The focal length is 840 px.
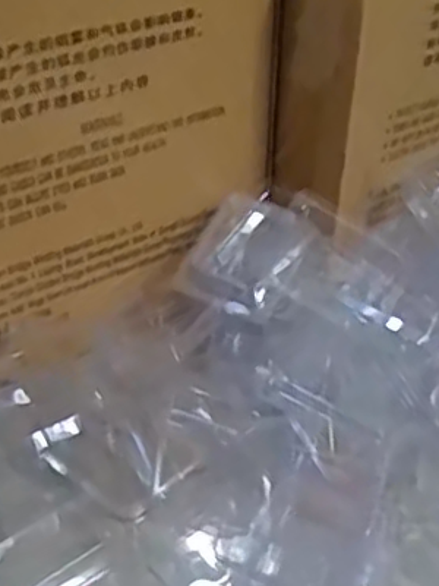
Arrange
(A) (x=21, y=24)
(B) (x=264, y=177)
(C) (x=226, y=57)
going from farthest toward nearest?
(B) (x=264, y=177) → (C) (x=226, y=57) → (A) (x=21, y=24)

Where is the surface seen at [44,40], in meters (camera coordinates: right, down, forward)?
(-0.098, -0.141, 0.484)

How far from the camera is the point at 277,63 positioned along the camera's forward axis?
587 mm

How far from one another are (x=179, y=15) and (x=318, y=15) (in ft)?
0.296

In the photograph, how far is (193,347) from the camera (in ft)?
1.863

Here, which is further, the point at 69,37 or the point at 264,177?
the point at 264,177

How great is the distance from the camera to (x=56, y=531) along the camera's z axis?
0.478m

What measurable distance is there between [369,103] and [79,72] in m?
0.200

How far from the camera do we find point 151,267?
24.20 inches

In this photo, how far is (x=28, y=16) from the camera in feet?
1.530

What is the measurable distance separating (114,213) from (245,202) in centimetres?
9.8

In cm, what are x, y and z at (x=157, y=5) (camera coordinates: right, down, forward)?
(-3.7, -17.1, 51.6)

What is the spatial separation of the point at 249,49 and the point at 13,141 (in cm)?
17.3

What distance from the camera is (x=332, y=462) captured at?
487 mm

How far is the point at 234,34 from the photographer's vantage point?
0.558m

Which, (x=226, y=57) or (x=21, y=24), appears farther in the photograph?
(x=226, y=57)

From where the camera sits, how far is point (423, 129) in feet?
2.073

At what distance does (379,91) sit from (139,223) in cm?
18.7

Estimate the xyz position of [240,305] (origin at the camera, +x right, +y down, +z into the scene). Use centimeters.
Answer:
(1.5, 0.9, 57.3)

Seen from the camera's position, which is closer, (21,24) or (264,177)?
(21,24)

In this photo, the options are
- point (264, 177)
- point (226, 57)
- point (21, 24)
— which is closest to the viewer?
point (21, 24)

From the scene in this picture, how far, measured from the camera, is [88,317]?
0.592 meters
